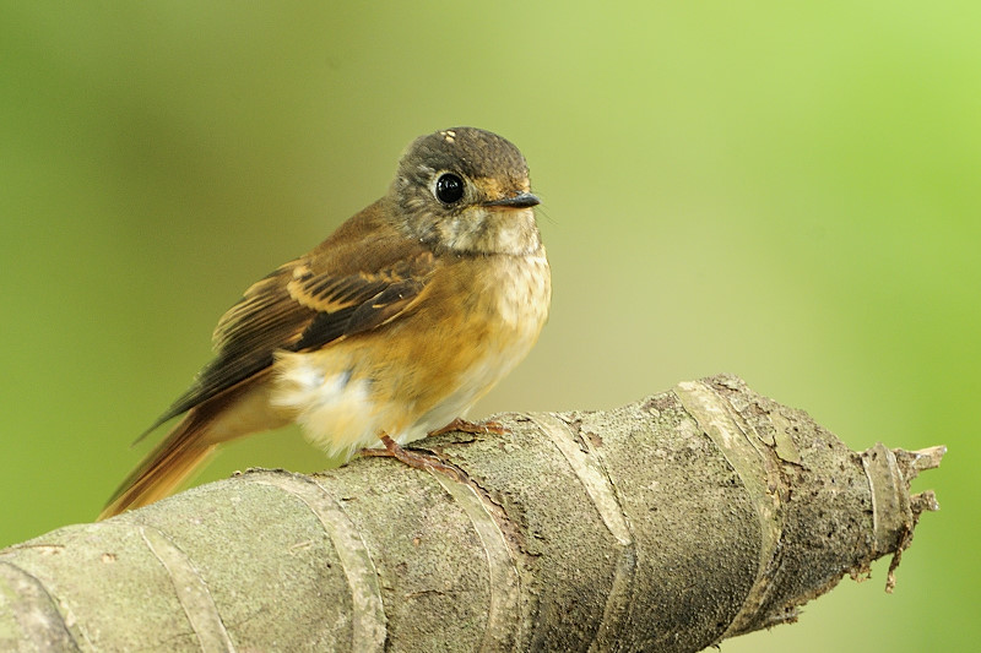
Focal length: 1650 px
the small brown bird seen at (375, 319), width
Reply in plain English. Around 1.6 in, I'd say.
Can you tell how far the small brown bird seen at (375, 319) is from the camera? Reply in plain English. 11.5 in from the camera.
